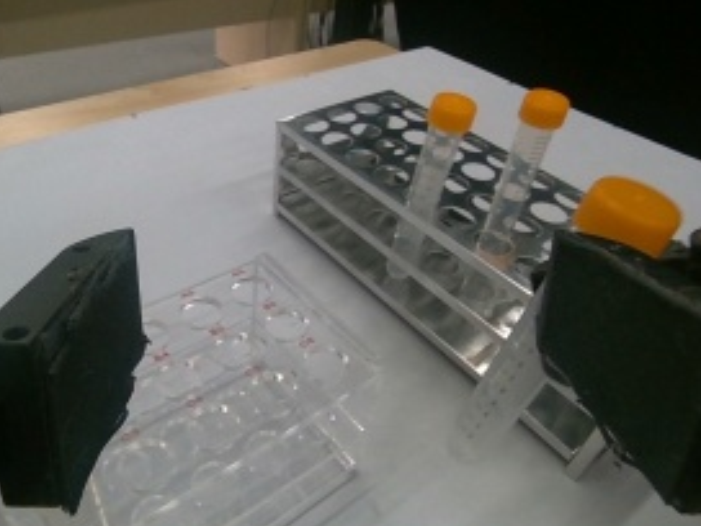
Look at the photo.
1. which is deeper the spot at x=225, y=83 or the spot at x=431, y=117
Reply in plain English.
The spot at x=225, y=83 is further.
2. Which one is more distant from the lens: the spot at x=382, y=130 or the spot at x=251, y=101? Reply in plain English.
That's the spot at x=251, y=101.
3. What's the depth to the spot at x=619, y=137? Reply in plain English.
Somewhere near 22.2 inches.
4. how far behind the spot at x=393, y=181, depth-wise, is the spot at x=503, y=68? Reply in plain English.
by 41.4 inches
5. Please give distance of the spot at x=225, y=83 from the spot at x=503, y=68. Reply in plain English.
Roughly 37.4 inches in a straight line.
